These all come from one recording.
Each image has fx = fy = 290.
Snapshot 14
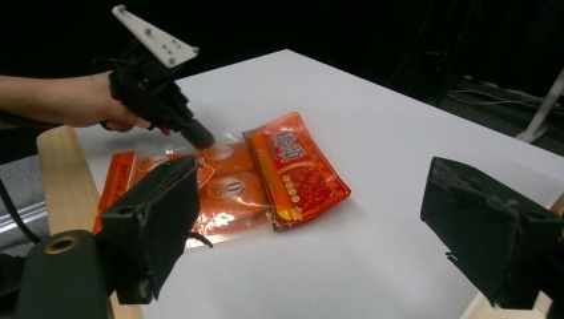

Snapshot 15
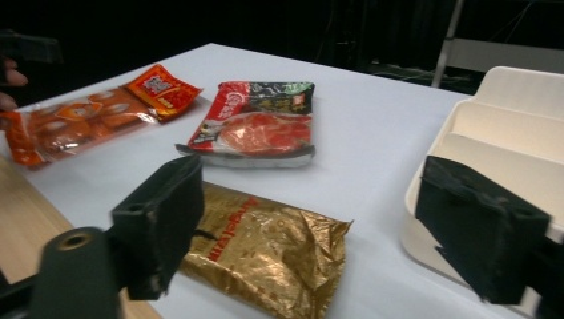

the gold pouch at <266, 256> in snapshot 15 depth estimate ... 8 inches
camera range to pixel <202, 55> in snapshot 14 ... 50 inches
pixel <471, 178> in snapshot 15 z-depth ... 3 inches
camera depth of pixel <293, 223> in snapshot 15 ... 9 inches
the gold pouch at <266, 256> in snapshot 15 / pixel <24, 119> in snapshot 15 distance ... 17 inches
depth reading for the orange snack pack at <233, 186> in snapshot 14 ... 13 inches
